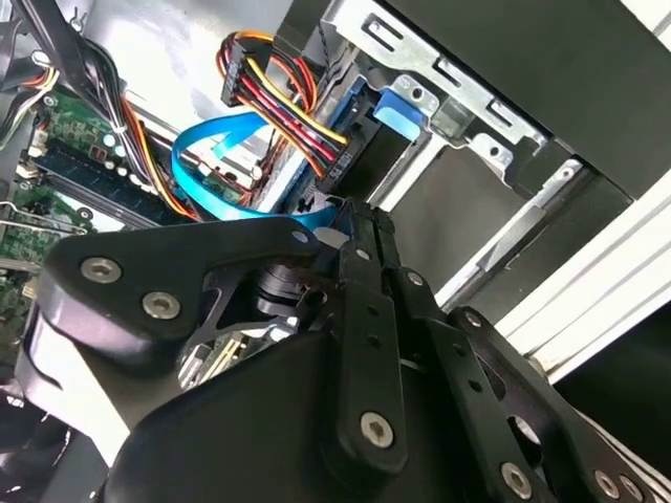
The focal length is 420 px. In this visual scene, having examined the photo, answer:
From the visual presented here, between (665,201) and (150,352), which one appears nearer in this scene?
(150,352)

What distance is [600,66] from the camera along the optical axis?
11.9 cm

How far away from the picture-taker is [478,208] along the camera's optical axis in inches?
8.22

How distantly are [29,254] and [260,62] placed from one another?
11.70 inches

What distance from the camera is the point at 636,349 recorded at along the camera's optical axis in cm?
48.9

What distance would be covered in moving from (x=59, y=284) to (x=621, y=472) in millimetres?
110

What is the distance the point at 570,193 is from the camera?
14.4cm

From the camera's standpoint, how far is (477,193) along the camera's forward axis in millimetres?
217

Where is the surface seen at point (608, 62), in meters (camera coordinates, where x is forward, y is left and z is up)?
(0.119, -0.079, 0.054)

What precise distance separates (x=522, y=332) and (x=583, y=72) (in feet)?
1.123

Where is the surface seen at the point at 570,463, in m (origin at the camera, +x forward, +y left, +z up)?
(0.082, -0.047, -0.043)

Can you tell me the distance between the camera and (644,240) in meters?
0.357

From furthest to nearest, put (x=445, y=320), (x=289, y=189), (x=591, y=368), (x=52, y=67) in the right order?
(x=591, y=368) → (x=52, y=67) → (x=289, y=189) → (x=445, y=320)

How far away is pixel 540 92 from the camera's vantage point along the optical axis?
12.3 cm

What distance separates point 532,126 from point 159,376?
0.129m

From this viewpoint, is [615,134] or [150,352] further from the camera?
[615,134]

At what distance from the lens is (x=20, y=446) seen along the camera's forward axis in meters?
0.300

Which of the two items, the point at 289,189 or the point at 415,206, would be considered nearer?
the point at 289,189

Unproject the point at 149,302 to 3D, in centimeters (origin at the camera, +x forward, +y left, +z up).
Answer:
(7.0, 3.1, -0.9)

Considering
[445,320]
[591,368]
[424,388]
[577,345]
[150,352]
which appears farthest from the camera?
[591,368]

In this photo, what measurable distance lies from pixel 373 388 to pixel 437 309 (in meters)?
0.051

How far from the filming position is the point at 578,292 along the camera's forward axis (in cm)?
38.7
